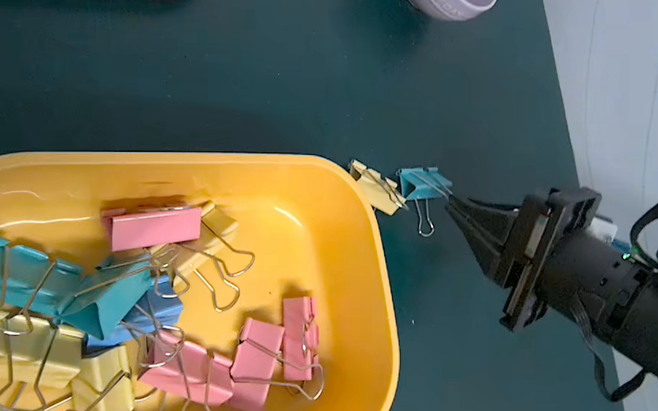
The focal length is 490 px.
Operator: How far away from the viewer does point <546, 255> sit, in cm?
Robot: ~31.4cm
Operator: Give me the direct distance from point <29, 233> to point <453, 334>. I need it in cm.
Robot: ~33.2cm
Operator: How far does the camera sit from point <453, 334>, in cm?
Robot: ~43.4cm
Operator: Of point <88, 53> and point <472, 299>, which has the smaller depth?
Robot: Point <88, 53>
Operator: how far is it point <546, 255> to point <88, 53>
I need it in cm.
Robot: ~30.8cm
